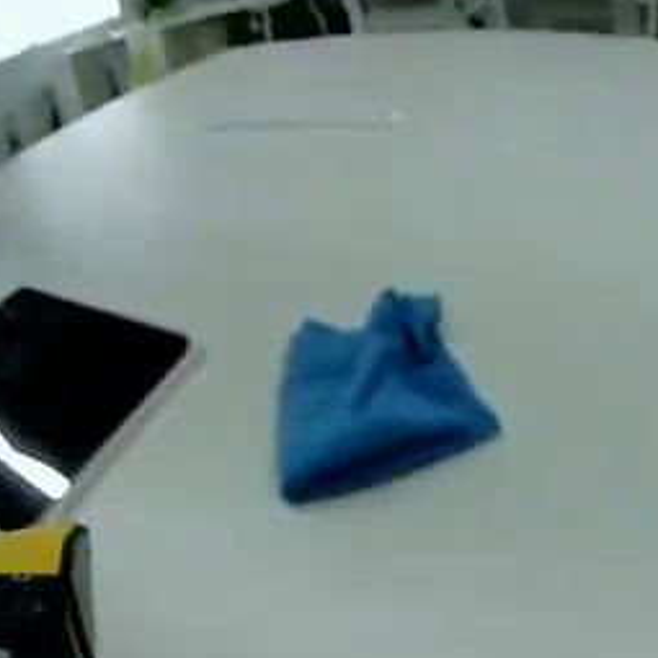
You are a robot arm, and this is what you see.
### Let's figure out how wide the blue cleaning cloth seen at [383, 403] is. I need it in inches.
It's about 3.7 in across.

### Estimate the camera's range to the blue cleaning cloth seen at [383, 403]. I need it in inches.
Around 9.7 in.

